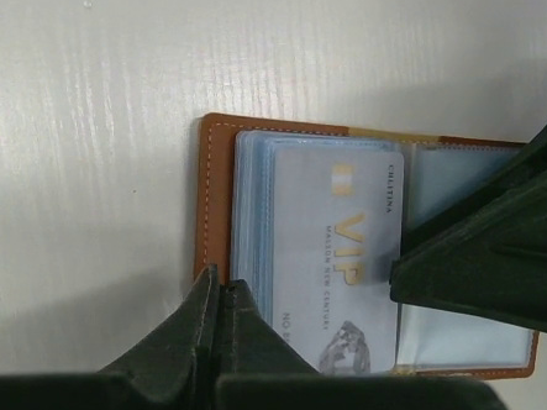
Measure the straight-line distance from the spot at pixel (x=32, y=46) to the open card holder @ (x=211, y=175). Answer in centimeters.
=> 6.8 centimeters
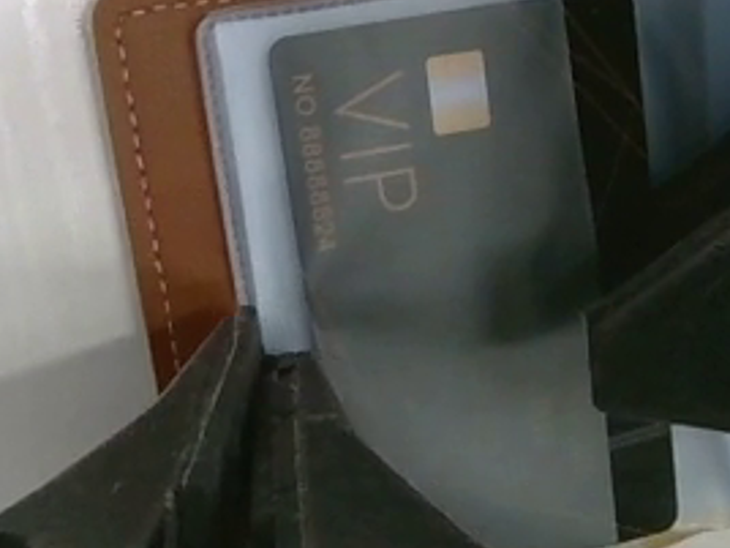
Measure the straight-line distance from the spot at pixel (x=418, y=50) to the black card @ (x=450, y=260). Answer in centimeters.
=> 3.0 centimeters
